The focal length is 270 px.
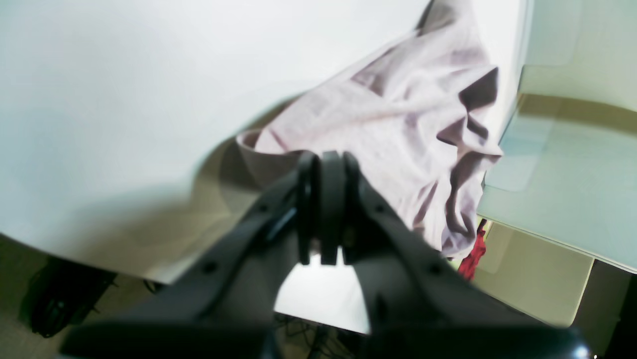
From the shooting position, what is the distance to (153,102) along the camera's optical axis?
0.383ft

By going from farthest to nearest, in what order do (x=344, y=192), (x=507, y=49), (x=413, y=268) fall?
(x=507, y=49)
(x=344, y=192)
(x=413, y=268)

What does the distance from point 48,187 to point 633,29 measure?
0.86m

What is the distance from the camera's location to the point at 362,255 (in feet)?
0.30

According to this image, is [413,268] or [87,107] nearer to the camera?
[413,268]

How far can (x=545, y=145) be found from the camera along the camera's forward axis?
31.76 inches

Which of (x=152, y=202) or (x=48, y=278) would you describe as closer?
(x=152, y=202)

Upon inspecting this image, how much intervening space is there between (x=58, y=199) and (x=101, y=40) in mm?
63

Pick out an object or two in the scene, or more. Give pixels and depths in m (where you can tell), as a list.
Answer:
- t-shirt (398, 130)
- table (124, 74): 0.106 m

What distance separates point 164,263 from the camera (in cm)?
14.2

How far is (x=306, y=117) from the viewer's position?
0.509ft

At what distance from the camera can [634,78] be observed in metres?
0.57

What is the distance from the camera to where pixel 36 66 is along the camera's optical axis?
0.291 ft

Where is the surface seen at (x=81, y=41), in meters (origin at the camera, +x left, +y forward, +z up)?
(0.087, 0.095, 0.051)

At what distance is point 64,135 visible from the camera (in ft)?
0.33

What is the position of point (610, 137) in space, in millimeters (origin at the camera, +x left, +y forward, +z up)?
(-794, 734, 123)

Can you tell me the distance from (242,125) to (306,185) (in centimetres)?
7.1

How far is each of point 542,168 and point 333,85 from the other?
2.917 feet
